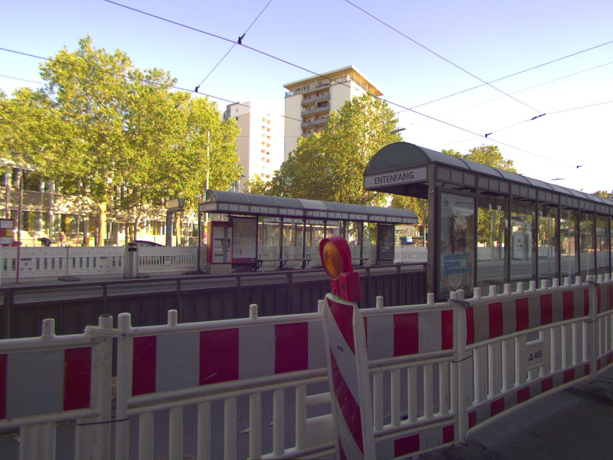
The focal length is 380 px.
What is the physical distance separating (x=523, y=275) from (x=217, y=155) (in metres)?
37.4

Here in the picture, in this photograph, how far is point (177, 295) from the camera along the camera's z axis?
9.42 meters

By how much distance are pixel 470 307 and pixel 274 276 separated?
797 centimetres

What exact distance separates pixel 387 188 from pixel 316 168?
4729 cm

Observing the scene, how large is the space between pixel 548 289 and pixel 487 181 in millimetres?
4842

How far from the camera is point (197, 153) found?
114ft

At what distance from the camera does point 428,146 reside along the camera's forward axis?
23.9ft

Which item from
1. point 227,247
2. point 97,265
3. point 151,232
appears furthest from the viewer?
point 151,232

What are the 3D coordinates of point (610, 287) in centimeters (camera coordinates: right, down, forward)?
(335, 61, 431)

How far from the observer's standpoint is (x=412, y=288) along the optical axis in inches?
245

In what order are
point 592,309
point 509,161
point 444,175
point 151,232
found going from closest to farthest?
point 592,309 < point 444,175 < point 151,232 < point 509,161

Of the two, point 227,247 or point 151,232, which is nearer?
point 227,247

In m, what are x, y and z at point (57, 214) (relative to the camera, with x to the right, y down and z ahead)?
(-25.09, -1.55, 36.82)

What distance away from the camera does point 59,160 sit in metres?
26.2

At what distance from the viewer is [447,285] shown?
688 centimetres

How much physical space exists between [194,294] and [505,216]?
7.39 metres

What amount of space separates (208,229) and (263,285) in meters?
10.3

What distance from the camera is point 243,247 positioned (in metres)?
15.7

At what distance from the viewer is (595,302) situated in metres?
3.97

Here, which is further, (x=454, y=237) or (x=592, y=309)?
(x=454, y=237)

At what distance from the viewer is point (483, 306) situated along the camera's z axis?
773 centimetres

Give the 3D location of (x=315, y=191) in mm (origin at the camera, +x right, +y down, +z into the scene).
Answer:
(1241, -5142, 52343)
